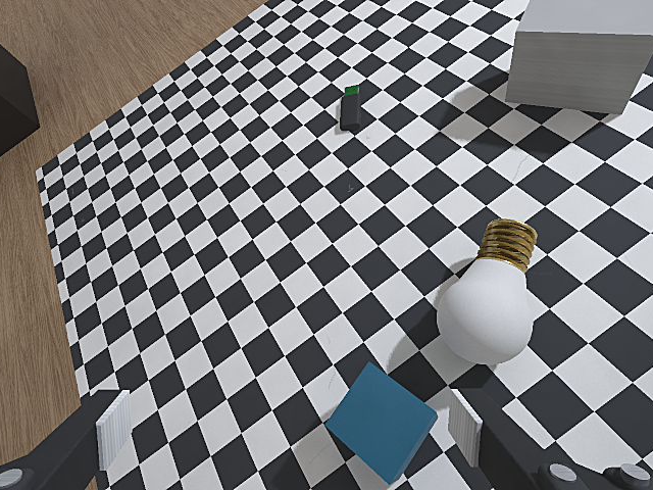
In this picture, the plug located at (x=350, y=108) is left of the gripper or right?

Right

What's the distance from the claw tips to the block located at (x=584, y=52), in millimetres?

257 millimetres

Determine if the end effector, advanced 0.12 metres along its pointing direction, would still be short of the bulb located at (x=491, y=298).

No

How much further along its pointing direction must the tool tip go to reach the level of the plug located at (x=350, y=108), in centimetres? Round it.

22 centimetres

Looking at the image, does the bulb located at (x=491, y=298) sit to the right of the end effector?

Yes

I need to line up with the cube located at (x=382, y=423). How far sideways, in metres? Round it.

Right by 0.04 metres

